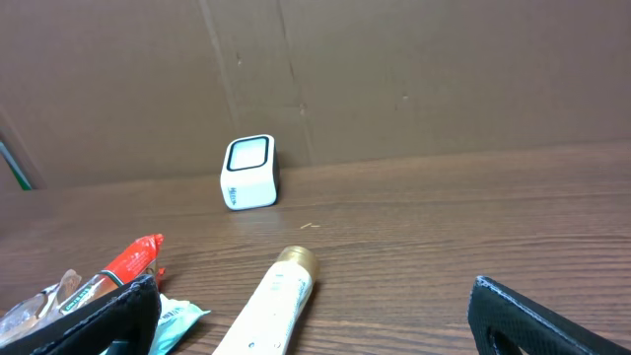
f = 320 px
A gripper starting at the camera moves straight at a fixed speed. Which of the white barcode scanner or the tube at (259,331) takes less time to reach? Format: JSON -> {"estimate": "the tube"}
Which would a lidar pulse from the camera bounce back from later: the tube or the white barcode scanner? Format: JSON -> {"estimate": "the white barcode scanner"}
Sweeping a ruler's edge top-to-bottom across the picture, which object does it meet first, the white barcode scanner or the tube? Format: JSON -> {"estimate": "the white barcode scanner"}
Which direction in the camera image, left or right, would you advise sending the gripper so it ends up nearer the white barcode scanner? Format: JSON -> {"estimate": "left"}
